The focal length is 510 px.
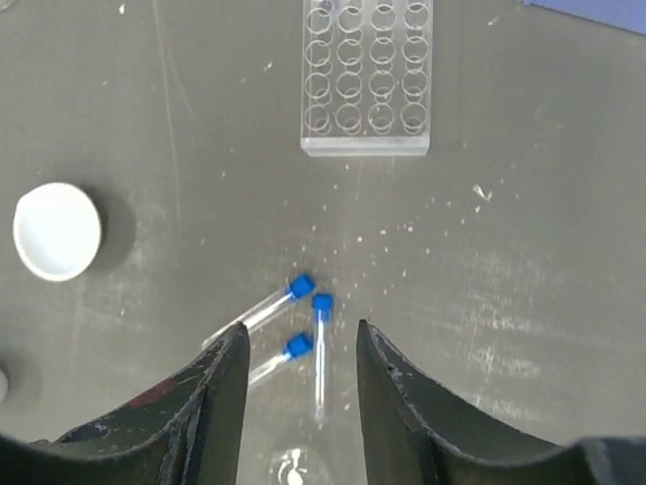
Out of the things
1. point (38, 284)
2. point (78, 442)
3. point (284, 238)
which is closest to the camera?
point (78, 442)

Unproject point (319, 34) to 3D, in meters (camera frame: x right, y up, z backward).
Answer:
(-0.003, 0.136, -0.339)

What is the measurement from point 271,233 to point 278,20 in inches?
5.56

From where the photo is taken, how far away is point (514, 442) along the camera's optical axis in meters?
0.069

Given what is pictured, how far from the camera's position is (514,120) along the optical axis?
32.3 cm

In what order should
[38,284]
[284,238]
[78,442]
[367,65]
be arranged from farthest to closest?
[38,284] → [284,238] → [367,65] → [78,442]

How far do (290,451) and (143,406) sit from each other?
0.282 metres

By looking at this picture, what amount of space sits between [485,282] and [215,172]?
0.193m

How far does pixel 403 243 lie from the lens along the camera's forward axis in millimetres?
332

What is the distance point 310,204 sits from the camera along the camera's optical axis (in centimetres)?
34.0

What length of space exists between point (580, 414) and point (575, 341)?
0.047 m

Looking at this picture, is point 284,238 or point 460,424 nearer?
point 460,424

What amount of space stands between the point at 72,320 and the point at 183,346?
8.7 cm

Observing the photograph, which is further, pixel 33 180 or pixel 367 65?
pixel 33 180

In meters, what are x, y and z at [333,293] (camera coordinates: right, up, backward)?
(0.007, -0.034, -0.338)

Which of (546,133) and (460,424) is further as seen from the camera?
(546,133)

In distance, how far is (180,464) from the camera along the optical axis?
0.068m

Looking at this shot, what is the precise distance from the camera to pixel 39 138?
14.42 inches

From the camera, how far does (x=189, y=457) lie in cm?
7.3

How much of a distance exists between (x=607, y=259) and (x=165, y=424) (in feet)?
1.025

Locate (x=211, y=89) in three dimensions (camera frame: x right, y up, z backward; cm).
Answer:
(-7.6, 10.4, -34.9)

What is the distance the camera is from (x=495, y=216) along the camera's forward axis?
324 millimetres

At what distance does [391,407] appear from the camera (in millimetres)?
87
